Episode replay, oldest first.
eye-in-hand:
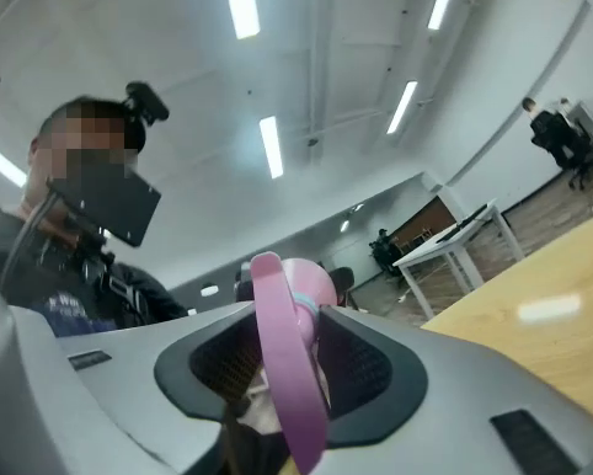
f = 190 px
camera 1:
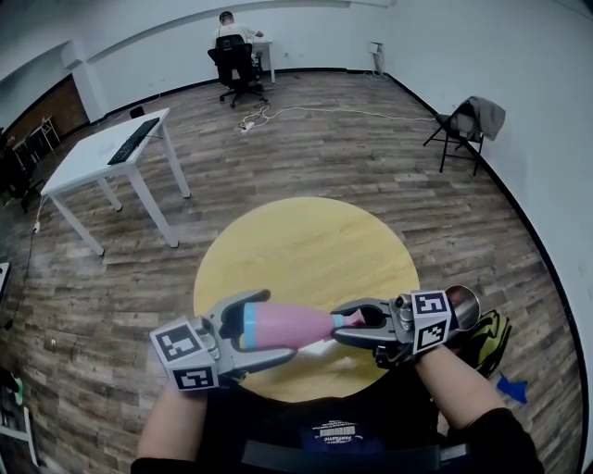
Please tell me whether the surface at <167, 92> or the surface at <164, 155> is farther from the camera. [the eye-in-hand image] Comparing the surface at <167, 92> with the surface at <164, 155>, the object at greater depth is the surface at <164, 155>.
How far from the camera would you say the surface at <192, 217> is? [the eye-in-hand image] Seen from the camera, the surface at <192, 217> lies at a depth of 4.73 m.
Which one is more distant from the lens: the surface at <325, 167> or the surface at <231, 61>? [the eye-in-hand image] Of the pair the surface at <325, 167> and the surface at <231, 61>, the one farther out is the surface at <325, 167>.
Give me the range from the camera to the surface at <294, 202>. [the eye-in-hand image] The distance from the camera to the surface at <294, 202> is 5.20 m.
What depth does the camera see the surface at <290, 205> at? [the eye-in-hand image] The distance from the camera to the surface at <290, 205> is 5.19 m.
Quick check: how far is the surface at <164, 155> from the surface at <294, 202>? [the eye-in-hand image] The real-world distance between the surface at <164, 155> and the surface at <294, 202> is approximately 3.46 m.
